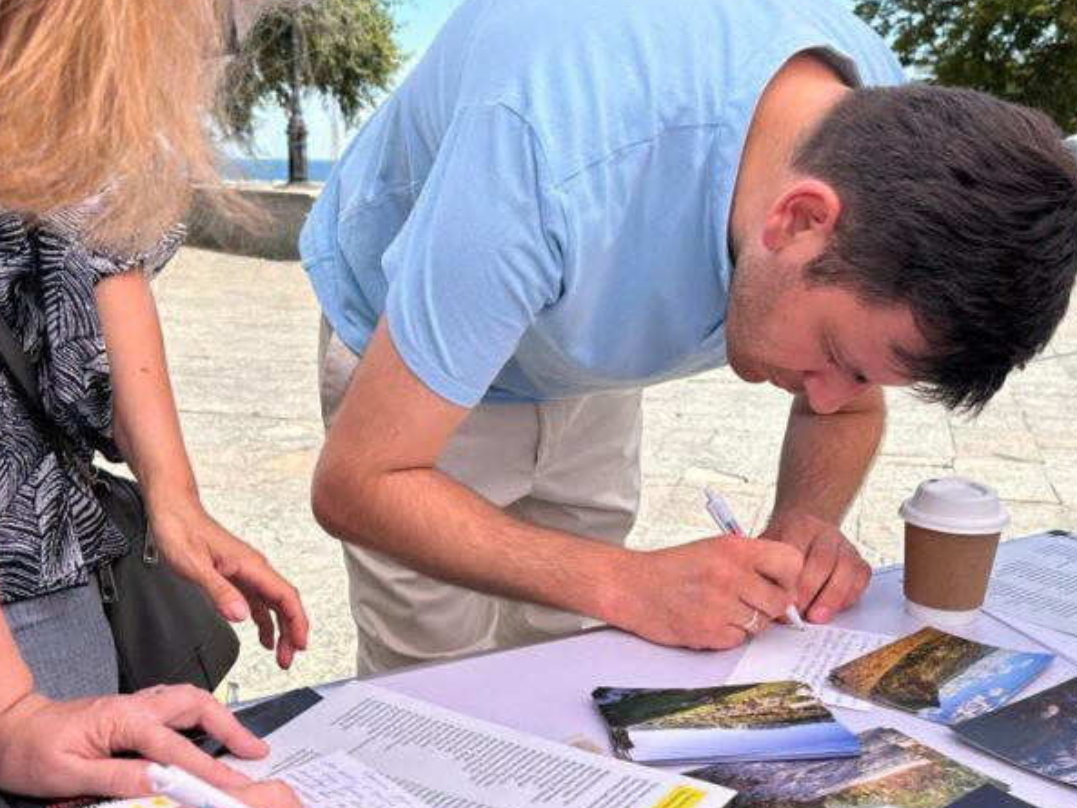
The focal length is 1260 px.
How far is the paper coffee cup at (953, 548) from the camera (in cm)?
139.5
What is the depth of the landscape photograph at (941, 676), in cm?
127.1
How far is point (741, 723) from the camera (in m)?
1.144
